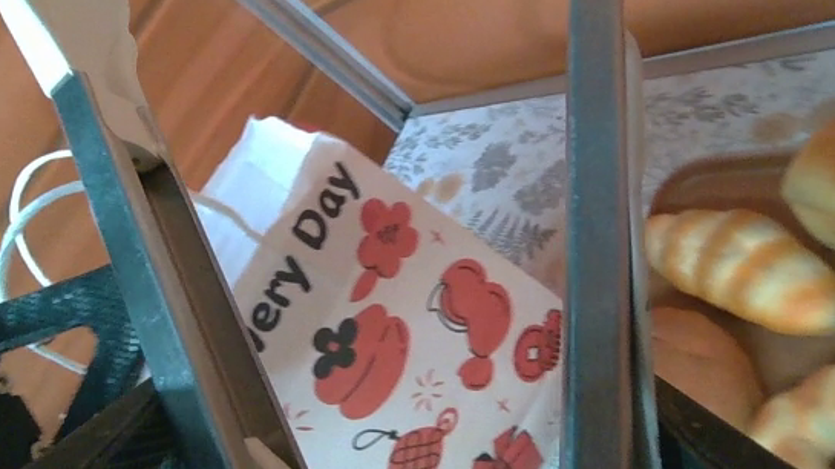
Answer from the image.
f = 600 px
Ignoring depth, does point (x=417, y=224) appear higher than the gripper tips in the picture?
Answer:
yes
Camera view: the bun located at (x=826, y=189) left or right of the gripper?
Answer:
right
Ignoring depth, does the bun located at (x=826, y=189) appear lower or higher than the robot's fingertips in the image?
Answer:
higher
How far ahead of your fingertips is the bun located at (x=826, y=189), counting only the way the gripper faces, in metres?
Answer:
0.19 m
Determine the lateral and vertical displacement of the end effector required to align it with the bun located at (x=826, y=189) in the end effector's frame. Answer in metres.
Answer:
0.22 m to the right, then 0.06 m down
